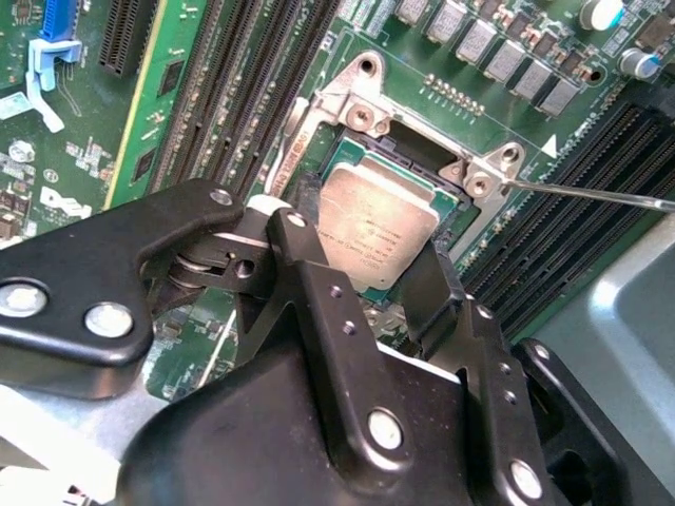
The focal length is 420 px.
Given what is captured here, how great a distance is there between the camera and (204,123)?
0.443ft

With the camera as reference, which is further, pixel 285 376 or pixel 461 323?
pixel 461 323

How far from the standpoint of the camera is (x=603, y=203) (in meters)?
0.15

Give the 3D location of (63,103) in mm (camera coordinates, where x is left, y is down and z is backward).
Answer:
(91, -49, -137)

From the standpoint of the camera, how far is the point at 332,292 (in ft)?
0.28

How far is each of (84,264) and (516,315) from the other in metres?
0.16

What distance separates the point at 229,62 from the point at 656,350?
0.17 meters

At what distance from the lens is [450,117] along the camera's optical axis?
134 mm

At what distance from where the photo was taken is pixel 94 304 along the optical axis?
2.37 inches

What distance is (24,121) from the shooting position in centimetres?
14.1

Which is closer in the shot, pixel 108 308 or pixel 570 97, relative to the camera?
pixel 108 308

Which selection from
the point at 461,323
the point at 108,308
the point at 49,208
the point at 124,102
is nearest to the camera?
the point at 108,308

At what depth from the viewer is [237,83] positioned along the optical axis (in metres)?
0.13

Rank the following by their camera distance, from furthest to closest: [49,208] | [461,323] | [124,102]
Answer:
[49,208]
[124,102]
[461,323]

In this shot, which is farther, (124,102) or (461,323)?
(124,102)

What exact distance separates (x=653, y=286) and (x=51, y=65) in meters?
0.21

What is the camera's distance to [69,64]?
0.429ft

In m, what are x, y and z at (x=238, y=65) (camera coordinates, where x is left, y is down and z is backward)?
(0.030, -0.057, -0.127)

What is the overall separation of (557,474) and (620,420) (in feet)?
0.18

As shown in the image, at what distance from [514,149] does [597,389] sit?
89 mm

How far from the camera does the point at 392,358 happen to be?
0.280ft

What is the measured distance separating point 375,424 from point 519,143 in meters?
0.11

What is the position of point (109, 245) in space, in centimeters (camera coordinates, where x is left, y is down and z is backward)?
(3.9, -0.1, -7.2)
